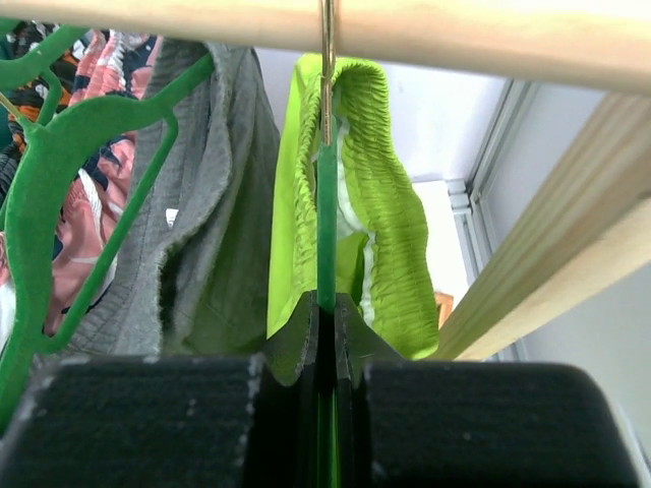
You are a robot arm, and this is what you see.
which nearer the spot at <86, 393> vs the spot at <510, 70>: the spot at <86, 393>
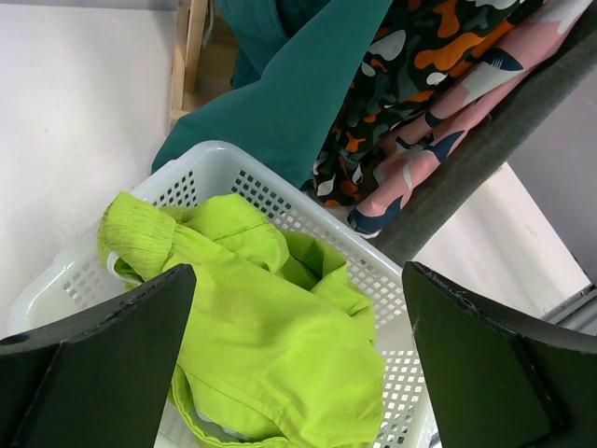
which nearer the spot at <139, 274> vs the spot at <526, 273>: the spot at <139, 274>
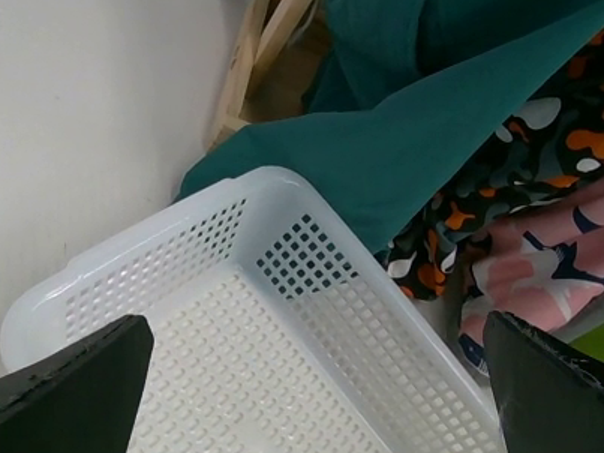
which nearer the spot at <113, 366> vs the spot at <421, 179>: the spot at <113, 366>
